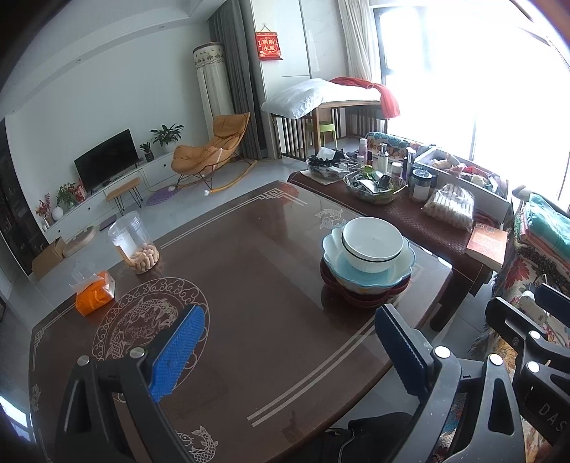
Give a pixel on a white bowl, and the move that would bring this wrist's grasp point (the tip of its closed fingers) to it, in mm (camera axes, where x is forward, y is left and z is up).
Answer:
(372, 244), offset (244, -153, 35)

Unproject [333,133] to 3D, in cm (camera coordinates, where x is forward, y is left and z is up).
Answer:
(213.1, -49.7, 120.8)

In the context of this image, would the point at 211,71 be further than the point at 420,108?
No

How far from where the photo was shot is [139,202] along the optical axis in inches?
88.09

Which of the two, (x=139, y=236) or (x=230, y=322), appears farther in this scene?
(x=139, y=236)

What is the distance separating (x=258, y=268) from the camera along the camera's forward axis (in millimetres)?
510

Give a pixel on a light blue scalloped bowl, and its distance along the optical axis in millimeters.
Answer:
(369, 276), 347 millimeters

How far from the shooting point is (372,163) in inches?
39.41

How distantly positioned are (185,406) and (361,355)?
1.046 feet

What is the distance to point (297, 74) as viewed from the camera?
2.116 meters

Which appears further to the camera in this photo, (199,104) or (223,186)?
(199,104)

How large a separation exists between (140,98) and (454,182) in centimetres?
324.1

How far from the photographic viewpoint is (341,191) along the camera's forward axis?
0.893 meters

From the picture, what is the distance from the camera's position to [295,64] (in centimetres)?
203.4

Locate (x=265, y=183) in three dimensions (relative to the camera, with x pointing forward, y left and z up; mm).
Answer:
(2037, 217, 582)

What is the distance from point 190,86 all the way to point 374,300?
10.597 feet

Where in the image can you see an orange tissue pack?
(94, 292)

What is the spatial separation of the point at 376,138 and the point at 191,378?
151.7 cm

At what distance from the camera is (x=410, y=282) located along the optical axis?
1.369 ft

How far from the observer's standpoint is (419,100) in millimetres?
2077

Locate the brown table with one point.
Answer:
(249, 285)
